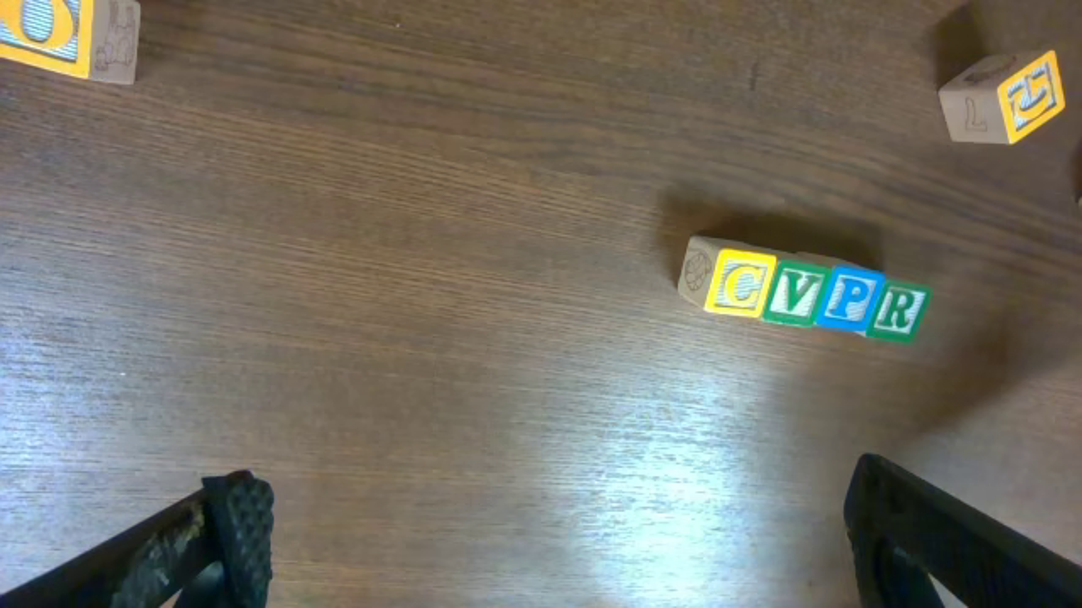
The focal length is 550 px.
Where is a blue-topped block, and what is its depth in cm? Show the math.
Position in the image: (854, 286)
Opposite edges: (839, 329), (861, 269)
Apparent size = sqrt((861 - 839)^2 + (329 - 269)^2) = 64 px
True size ≈ 3.1 cm
Depth = focal length * true size / apparent size = 550 * 3.1 / 64 = 26.6 cm
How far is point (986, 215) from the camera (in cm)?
30.0
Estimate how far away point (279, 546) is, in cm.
28.0
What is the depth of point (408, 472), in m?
0.28
